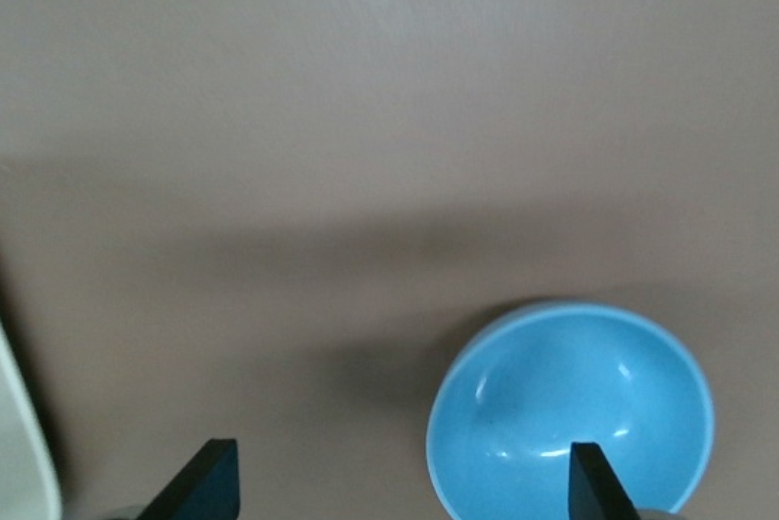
How long is a straight line from the fingertips to the blue bowl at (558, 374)?
Approx. 0.15 m

